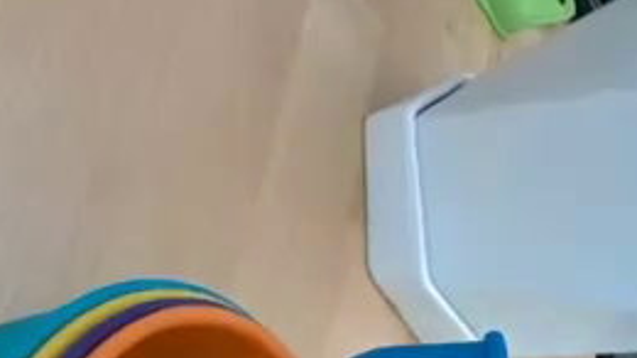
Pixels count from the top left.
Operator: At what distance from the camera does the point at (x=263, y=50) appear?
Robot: Roughly 0.283 m from the viewpoint.
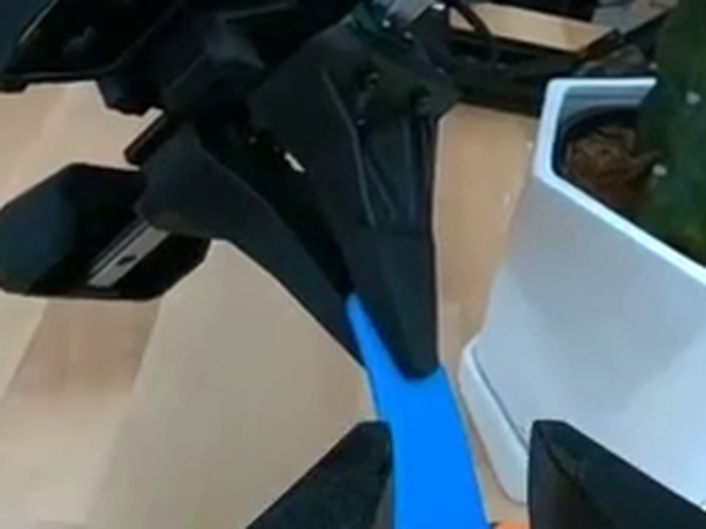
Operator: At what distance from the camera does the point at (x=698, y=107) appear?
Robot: Roughly 0.287 m from the viewpoint.
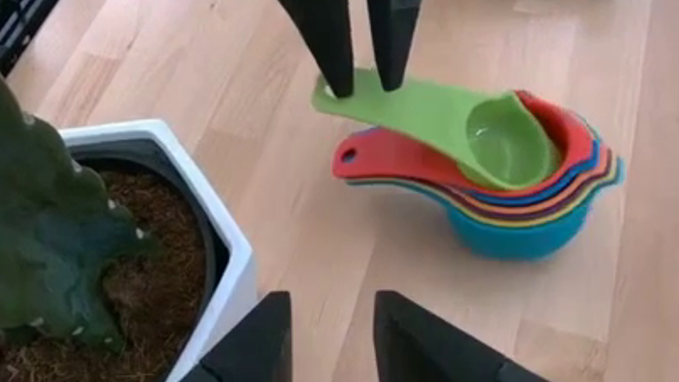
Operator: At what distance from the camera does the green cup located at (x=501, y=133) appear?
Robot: Roughly 0.296 m from the viewpoint.
